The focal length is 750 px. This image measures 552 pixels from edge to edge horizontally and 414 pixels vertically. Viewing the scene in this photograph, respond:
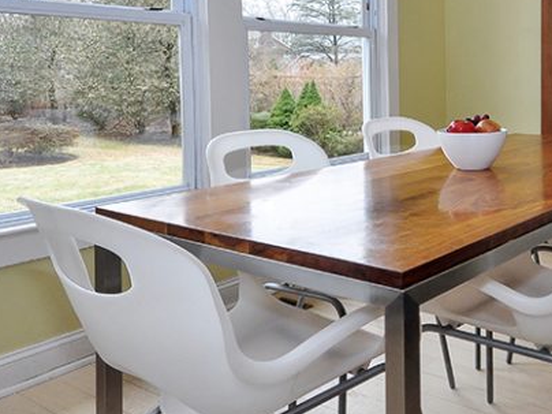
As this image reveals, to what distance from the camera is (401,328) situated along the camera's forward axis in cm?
110

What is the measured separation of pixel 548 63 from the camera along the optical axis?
425cm

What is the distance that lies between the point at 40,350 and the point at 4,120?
2.54 feet

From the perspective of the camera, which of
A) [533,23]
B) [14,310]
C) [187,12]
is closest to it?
[14,310]

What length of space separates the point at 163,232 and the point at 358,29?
9.04 ft

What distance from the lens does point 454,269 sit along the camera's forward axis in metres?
1.18

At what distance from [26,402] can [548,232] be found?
1.77m

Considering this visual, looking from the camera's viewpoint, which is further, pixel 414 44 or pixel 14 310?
pixel 414 44

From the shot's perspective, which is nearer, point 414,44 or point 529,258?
point 529,258

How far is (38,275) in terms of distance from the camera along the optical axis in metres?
2.68

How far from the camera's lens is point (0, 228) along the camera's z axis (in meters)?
2.58

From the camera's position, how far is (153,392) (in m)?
2.52

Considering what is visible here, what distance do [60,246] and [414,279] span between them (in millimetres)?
606

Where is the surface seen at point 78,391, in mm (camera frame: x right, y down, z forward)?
(-645, 612, 2558)

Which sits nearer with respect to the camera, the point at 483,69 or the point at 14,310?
the point at 14,310

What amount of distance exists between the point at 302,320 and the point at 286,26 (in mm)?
2188

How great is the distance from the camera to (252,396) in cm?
120

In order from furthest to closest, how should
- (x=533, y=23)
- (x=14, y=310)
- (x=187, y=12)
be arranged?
1. (x=533, y=23)
2. (x=187, y=12)
3. (x=14, y=310)

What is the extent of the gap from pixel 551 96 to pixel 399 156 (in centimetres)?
207

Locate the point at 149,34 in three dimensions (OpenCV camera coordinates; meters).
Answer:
(-0.48, -0.66, 3.04)

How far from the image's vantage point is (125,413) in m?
2.35

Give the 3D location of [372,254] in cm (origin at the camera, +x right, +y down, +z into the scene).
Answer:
(15, 8, 117)

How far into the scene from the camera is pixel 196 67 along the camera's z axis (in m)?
3.19
